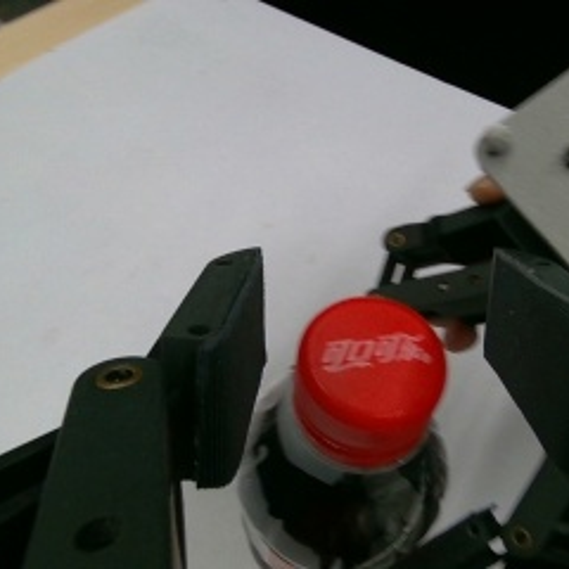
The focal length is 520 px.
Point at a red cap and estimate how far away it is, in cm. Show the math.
Position in the image: (371, 366)
Opposite edges: (369, 297), (369, 465)
Size in pixels = 465 - 297 = 168 px
Physical size ≈ 3.7 cm
Depth = focal length × physical size / size in pixels = 520 × 3.7 / 168 = 11.5 cm
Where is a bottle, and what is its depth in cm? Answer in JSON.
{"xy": [342, 468], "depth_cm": 11.9}
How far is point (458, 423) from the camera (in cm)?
30.2
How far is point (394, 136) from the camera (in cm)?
42.9
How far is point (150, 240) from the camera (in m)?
0.341
